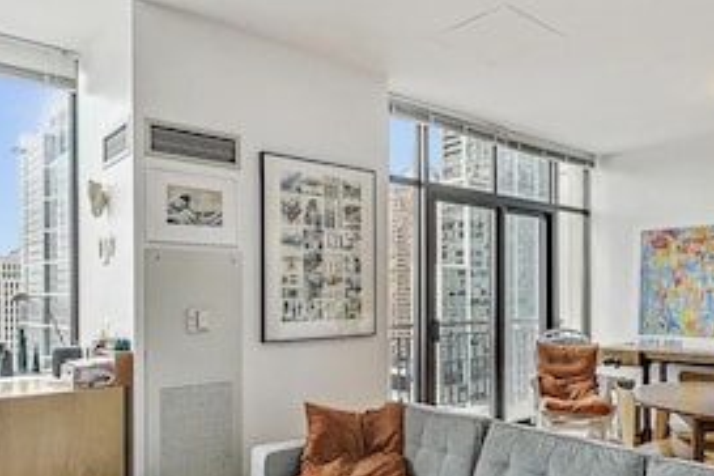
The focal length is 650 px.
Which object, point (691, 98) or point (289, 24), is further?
point (691, 98)

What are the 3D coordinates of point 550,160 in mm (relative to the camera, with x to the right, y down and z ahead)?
(1821, -683, 5855)

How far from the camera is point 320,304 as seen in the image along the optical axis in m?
3.74

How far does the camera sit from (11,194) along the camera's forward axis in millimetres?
4047

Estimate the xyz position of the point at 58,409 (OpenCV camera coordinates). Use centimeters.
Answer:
(-125, 77, 300)

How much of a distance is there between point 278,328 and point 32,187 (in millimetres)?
1691

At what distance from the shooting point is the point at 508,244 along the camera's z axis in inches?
216

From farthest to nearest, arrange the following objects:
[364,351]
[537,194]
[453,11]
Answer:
[537,194] > [364,351] > [453,11]

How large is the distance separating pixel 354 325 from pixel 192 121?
1403 millimetres

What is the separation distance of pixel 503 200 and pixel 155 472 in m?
3.45

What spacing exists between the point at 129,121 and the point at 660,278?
443 centimetres

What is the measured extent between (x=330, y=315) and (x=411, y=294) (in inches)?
44.8

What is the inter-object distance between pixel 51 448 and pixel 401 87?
9.43 feet

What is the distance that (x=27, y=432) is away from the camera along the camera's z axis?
293 cm

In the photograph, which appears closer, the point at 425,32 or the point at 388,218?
the point at 425,32

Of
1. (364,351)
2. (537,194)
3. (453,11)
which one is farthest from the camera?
(537,194)

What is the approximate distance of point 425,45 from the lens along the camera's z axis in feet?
12.0

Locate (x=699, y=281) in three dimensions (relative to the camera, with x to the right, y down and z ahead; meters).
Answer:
(2.96, 0.38, 5.18)

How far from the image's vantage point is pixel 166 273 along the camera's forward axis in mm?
3255

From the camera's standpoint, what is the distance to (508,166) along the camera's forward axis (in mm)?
5501

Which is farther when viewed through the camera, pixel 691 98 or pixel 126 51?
pixel 691 98

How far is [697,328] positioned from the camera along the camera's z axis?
16.9ft

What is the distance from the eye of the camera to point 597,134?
537cm
